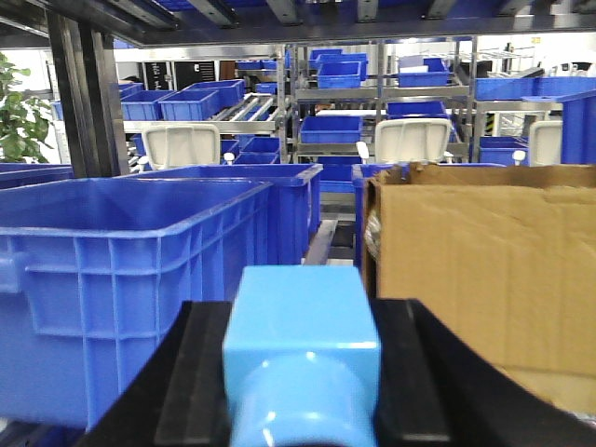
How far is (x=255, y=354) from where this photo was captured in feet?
0.281

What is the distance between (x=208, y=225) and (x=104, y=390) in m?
0.156

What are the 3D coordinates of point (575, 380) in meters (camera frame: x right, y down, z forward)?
(0.240, 0.150, 0.393)

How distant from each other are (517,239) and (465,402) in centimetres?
34.2

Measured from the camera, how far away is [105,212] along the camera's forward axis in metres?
0.804

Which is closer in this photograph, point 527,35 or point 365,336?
point 365,336

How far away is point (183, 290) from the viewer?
372 millimetres

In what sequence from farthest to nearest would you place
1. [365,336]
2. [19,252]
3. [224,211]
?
[224,211]
[19,252]
[365,336]

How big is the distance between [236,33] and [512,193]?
743 mm

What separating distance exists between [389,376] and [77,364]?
34.7 cm

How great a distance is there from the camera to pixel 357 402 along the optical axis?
3.09 inches

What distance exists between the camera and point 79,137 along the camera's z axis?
0.872 metres

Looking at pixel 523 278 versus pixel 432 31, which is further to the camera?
pixel 432 31

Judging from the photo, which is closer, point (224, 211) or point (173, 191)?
point (224, 211)

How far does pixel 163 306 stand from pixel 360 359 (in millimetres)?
291

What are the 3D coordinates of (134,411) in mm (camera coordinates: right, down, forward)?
(-28, 35, 78)

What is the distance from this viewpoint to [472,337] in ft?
1.327

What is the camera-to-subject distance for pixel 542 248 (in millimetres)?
379

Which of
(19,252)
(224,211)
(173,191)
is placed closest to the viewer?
(19,252)

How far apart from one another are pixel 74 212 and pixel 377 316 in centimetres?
75.2

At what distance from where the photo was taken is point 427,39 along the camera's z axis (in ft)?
3.066

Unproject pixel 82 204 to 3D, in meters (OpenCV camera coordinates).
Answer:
(-0.364, -0.005, 0.774)

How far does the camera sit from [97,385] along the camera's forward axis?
1.179 feet
